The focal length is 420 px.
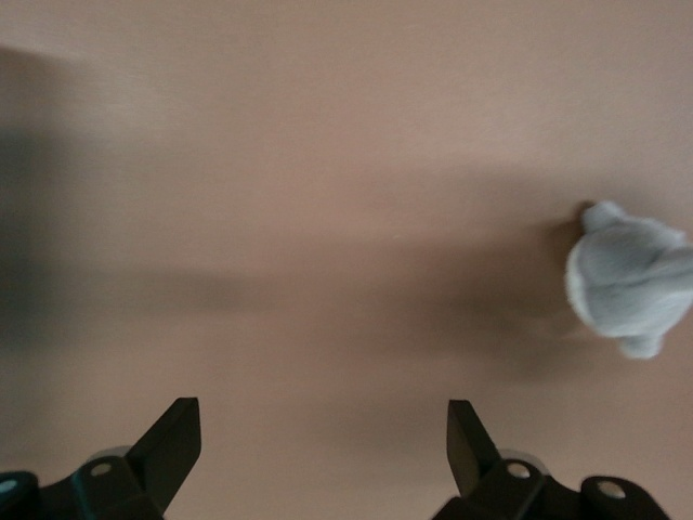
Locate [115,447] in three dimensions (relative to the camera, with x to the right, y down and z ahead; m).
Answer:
(-0.184, 0.144, 0.327)

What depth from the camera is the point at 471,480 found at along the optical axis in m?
0.119

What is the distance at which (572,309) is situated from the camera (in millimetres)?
342

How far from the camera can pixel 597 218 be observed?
0.306 metres

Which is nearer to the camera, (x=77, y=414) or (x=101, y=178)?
(x=101, y=178)

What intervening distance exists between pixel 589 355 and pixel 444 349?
13.0 cm

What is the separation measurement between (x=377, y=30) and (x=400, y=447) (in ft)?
1.060

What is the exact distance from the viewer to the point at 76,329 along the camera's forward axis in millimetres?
300

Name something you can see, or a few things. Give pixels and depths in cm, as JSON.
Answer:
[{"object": "table plush", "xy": [629, 280], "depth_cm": 26.6}]

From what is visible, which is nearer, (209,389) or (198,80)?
(198,80)

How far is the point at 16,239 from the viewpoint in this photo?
0.278m

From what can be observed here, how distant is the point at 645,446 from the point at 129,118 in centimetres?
51.3

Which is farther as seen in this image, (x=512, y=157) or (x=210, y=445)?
(x=210, y=445)

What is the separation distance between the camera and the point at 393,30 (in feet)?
0.887

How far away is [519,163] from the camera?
0.303 metres

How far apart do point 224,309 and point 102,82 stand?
0.545 feet

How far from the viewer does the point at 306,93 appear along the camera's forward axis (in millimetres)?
274

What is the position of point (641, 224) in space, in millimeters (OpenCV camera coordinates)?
(196, -27, 280)
